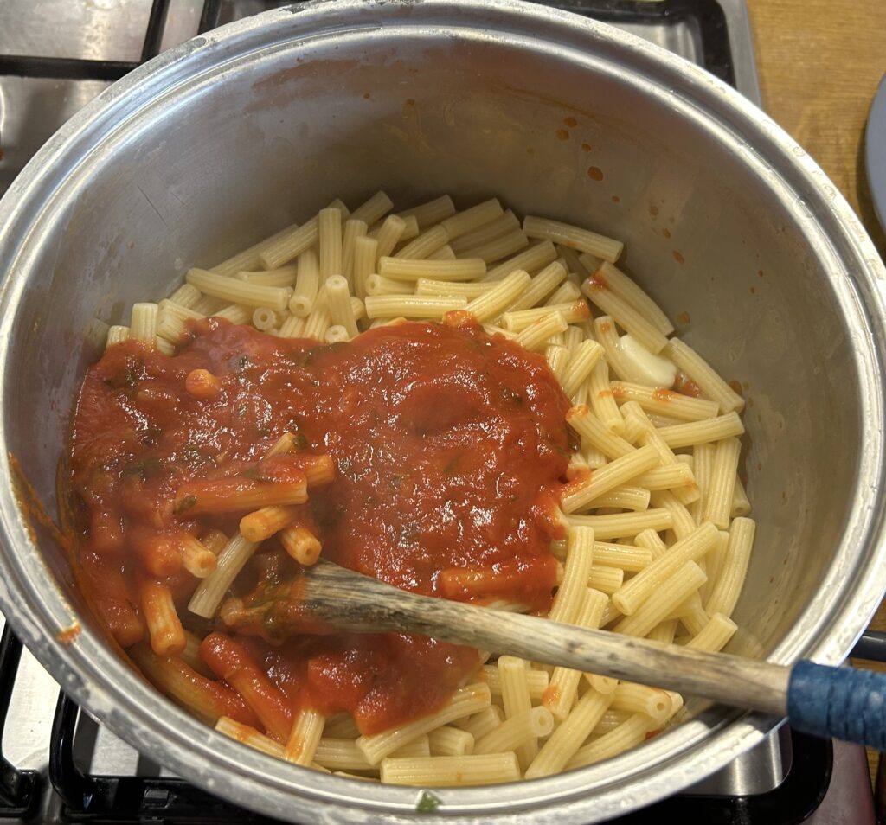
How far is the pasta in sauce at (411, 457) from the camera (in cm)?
33.5
